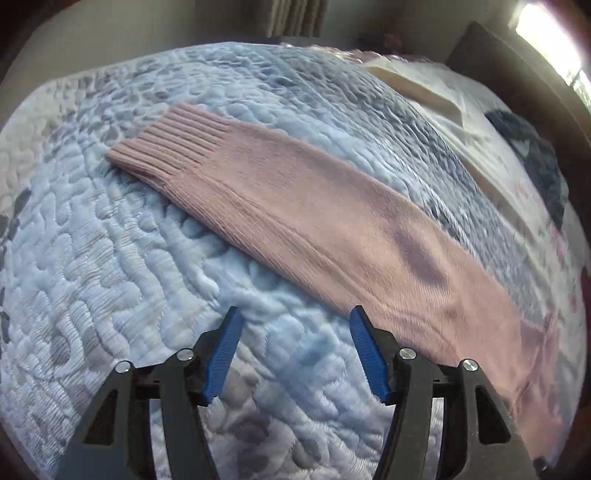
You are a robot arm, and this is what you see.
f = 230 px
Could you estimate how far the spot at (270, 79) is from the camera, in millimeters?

226mm

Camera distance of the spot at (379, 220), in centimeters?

17.2cm

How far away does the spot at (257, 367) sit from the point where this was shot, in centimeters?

10.7cm

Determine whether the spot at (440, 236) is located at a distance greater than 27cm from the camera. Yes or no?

no

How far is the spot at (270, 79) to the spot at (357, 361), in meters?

0.310m

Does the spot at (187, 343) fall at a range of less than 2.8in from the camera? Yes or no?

no

